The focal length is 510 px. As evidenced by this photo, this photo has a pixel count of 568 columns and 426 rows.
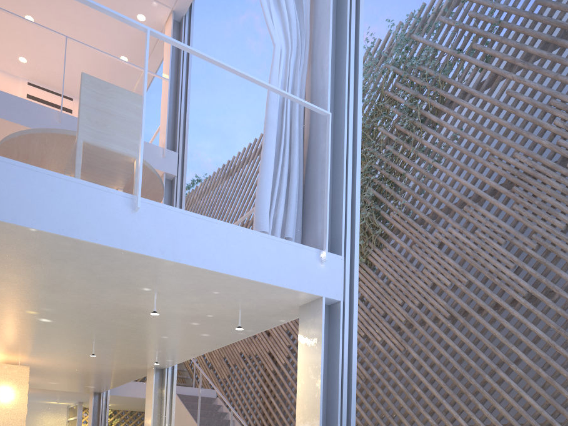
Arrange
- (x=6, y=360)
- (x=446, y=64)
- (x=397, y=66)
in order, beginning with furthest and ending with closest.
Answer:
(x=397, y=66) → (x=446, y=64) → (x=6, y=360)

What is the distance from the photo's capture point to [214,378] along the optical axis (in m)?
5.61

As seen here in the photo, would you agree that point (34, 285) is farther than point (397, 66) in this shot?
No

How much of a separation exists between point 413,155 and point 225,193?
286 cm

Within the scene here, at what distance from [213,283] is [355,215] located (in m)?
0.62

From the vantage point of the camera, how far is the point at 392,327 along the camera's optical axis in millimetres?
3852

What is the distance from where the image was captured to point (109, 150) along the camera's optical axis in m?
1.77

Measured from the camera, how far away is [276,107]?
2133mm

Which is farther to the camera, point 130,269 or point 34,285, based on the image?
point 34,285

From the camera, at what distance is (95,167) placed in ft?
6.08

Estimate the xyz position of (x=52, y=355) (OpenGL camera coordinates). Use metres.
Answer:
(-1.39, -0.80, -3.01)

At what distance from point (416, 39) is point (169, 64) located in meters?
1.87

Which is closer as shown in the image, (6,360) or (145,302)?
(145,302)

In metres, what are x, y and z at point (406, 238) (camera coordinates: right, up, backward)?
(0.93, -0.19, -4.12)

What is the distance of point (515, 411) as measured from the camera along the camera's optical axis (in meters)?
4.14

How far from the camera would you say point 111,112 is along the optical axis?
1815mm

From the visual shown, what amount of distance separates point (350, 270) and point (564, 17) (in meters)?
4.24

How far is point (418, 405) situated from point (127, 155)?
2.59 metres

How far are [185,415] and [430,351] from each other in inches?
102

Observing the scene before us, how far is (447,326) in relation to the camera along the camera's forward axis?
3.47 m

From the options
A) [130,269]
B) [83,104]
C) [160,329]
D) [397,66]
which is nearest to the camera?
[130,269]

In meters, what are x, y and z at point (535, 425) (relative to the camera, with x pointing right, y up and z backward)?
(1.45, -1.15, -2.74)

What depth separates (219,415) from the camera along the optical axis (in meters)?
5.06
